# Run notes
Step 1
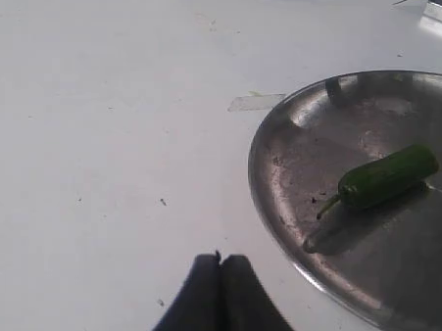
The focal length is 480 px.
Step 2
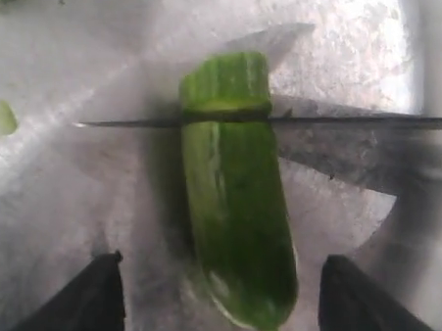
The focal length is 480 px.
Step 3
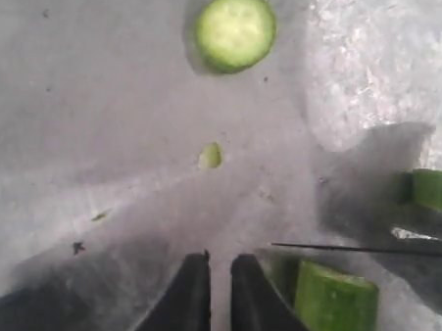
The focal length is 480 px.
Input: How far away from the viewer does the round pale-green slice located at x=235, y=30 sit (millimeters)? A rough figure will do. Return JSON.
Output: {"answer_mm": 137}
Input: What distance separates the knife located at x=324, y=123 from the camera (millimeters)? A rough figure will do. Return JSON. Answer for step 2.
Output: {"answer_mm": 146}
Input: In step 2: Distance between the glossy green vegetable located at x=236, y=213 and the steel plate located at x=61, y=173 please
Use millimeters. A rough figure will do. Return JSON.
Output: {"answer_mm": 42}
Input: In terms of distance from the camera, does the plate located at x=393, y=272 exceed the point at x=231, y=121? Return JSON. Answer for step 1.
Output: {"answer": false}
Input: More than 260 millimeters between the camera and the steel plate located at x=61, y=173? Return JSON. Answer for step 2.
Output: {"answer": false}
